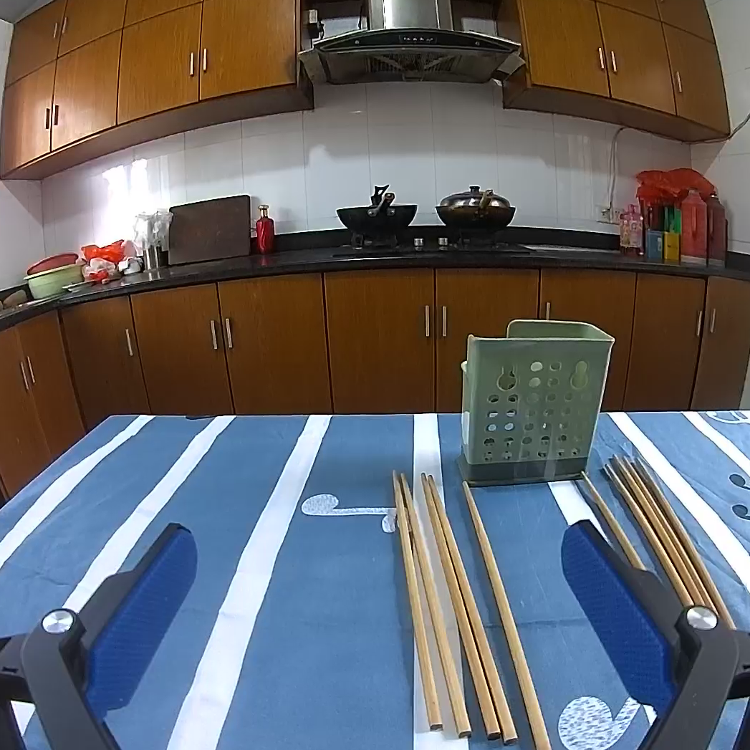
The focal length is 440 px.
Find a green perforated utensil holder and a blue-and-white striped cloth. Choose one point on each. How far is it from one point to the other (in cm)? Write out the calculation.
Green perforated utensil holder: pixel (532, 386), depth ~ 36.5 cm
Blue-and-white striped cloth: pixel (273, 726), depth ~ 18.6 cm
Difference across the image ~ 26.7 cm
Depth difference = 36.5 - 18.6 = 17.9 cm
Total distance = sqrt(difference across the image**2 + depth difference**2) = sqrt(26.7**2 + 17.9**2) = 32.1 cm
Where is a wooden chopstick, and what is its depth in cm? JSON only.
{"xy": [401, 506], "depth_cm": 37.3}
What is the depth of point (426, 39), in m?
1.21
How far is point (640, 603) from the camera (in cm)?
7.1
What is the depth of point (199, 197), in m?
1.83
